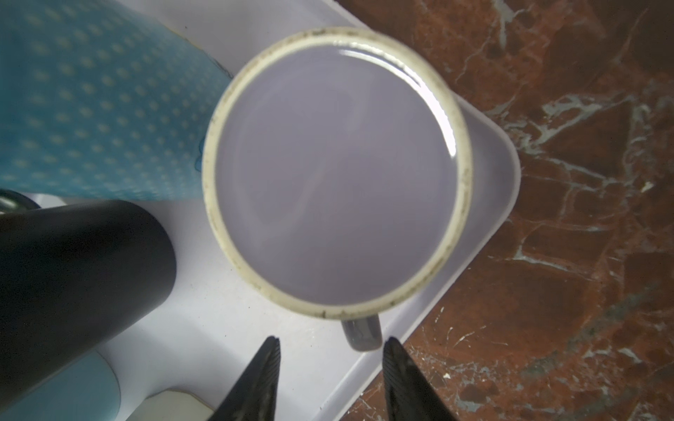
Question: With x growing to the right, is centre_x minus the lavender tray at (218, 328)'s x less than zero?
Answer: no

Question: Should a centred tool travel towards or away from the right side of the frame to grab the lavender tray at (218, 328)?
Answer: away from

